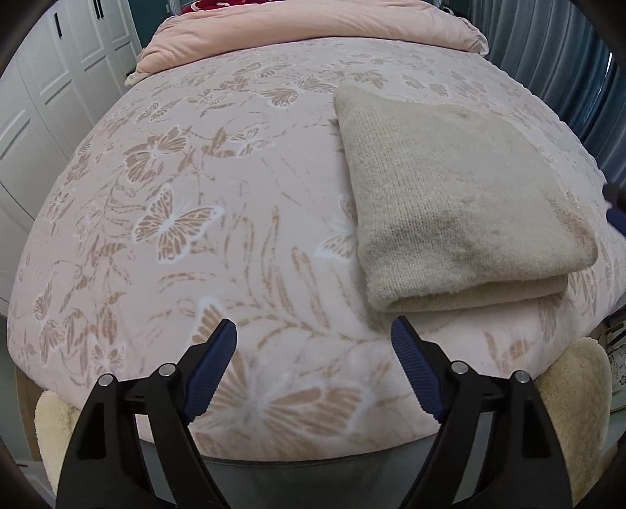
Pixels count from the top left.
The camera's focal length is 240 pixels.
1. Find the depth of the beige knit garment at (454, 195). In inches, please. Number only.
5.0
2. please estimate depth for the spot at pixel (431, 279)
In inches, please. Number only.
5.0
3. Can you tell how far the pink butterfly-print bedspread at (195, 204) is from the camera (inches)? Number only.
9.2
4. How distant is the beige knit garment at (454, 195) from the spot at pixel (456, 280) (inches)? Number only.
2.0
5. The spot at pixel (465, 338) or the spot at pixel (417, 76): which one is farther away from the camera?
spot at pixel (417, 76)
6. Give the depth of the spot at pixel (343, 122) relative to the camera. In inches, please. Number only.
8.4
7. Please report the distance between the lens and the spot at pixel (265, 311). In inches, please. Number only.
6.9
